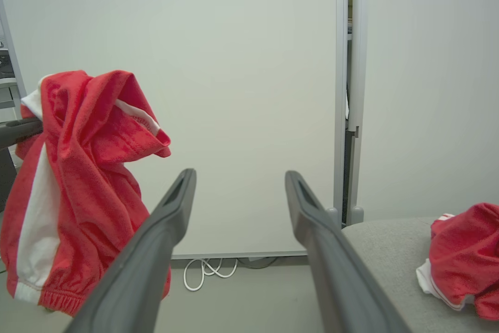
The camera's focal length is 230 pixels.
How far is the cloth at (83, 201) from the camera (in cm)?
16.8
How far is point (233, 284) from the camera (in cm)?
78.4
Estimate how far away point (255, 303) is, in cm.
70.5
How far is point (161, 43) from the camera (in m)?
0.633
